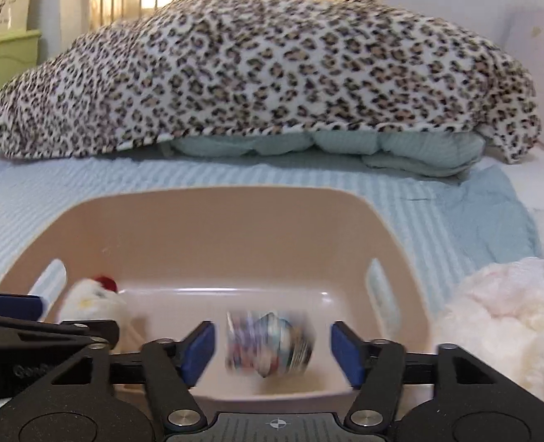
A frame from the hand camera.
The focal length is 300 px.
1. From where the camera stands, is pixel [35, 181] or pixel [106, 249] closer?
pixel [106, 249]
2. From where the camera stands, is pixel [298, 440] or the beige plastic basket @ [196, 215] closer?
pixel [298, 440]
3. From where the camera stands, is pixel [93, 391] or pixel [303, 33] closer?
pixel [93, 391]
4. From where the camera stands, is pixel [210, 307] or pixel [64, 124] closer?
pixel [210, 307]
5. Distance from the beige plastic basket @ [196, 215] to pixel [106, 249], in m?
0.112
